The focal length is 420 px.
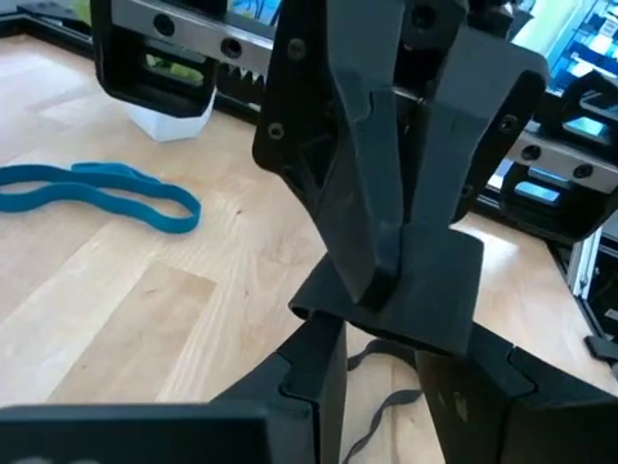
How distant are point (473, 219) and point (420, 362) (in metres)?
0.472

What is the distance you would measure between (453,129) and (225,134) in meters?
0.420

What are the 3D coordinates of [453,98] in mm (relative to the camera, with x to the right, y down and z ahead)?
(35, -32, 99)

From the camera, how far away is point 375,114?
0.292 ft

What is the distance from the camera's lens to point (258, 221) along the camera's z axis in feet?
1.246

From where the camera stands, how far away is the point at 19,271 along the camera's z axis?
0.264 metres

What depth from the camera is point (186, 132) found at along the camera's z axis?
17.46 inches

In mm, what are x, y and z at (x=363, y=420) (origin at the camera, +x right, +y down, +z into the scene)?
(34, 117, 254)

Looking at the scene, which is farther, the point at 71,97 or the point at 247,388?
the point at 71,97

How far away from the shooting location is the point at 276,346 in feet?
0.915

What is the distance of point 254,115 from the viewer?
527 millimetres

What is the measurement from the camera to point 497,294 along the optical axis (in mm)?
412

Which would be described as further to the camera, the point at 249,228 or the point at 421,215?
the point at 249,228

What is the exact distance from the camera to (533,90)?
0.112 metres

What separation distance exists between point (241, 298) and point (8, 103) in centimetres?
29.3

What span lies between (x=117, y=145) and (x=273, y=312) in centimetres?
22.9

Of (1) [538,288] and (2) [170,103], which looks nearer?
(2) [170,103]
